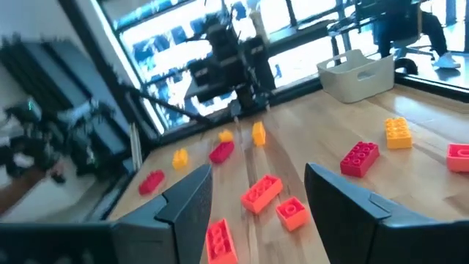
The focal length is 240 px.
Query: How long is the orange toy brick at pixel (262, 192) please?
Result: 2.7 inches
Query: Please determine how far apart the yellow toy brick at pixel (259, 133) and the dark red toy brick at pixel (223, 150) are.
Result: 3.5 inches
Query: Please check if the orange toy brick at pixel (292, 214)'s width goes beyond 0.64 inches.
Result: yes
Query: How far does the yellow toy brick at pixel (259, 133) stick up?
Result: 1.2 inches
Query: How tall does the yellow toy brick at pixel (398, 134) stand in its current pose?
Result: 0.8 inches
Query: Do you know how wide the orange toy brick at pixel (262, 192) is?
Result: 1.5 inches
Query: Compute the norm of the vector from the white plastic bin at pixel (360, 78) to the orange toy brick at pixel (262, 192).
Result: 15.8 inches
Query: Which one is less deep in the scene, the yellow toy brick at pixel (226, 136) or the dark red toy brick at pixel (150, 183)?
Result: the dark red toy brick
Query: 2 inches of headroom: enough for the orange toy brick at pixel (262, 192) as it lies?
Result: yes
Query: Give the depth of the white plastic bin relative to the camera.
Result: 22.6 inches
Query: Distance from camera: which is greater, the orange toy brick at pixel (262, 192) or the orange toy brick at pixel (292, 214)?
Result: the orange toy brick at pixel (262, 192)
